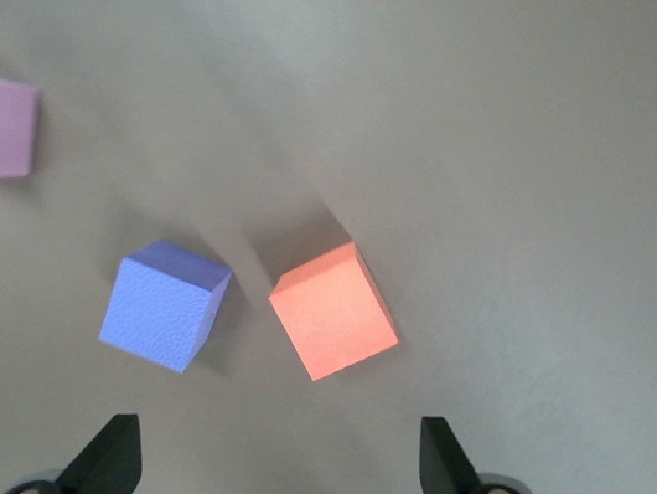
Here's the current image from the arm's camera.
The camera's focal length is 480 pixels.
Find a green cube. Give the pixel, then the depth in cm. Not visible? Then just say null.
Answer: null
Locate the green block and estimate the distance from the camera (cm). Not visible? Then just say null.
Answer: null
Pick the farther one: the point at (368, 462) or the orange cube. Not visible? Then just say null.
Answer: point at (368, 462)
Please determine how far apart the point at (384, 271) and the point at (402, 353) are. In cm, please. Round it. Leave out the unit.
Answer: 7
